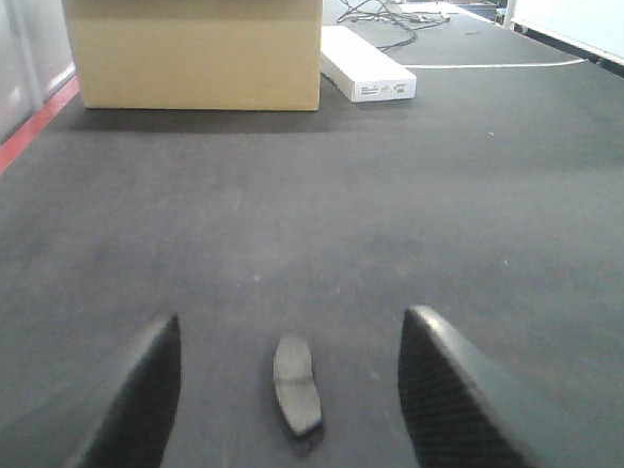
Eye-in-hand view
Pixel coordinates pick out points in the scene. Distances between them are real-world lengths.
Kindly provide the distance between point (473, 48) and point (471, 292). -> about 120.2 centimetres
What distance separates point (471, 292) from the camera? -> about 55.4 centimetres
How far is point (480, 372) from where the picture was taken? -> about 9.3 centimetres
